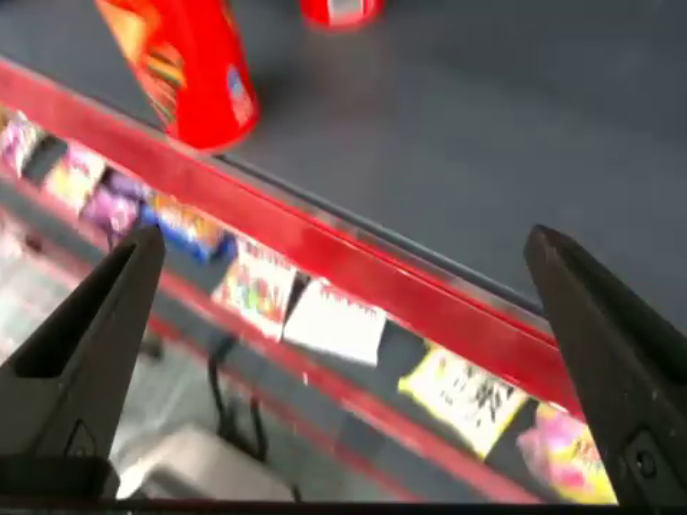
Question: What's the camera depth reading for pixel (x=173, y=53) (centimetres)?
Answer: 21.6

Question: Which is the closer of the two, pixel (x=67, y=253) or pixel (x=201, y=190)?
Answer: pixel (x=201, y=190)

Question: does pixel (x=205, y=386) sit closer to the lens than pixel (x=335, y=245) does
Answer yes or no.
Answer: No.

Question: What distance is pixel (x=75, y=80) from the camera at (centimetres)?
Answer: 33.5

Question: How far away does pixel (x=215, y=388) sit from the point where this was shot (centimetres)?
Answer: 106.7

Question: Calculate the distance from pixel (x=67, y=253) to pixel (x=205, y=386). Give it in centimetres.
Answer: 52.9

